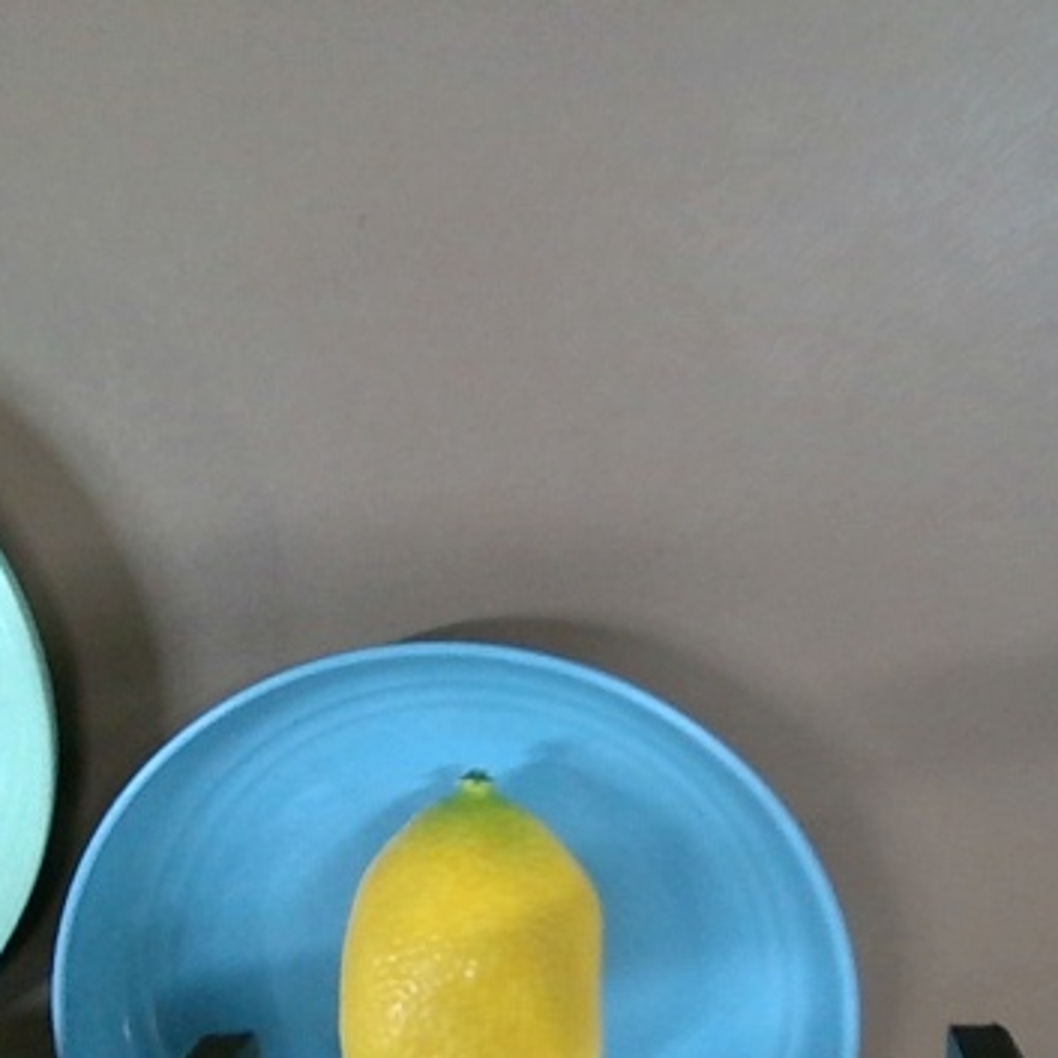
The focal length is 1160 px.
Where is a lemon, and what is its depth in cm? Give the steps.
Pixel: (475, 939)
Opposite edges: (343, 974), (600, 974)
Size in pixels = 600 - 343 = 257 px
Real size ≈ 5.6 cm
Depth = focal length × real size / size in pixels = 1160 × 5.6 / 257 = 25.3 cm
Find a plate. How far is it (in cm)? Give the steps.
Pixel: (214, 888)
Opposite edges: (55, 989), (855, 989)
Size in pixels = 855 - 55 = 800 px
Real size ≈ 19.3 cm
Depth = focal length × real size / size in pixels = 1160 × 19.3 / 800 = 28.0 cm
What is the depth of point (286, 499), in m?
0.28
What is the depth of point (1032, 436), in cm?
28.3
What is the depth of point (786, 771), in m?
0.30
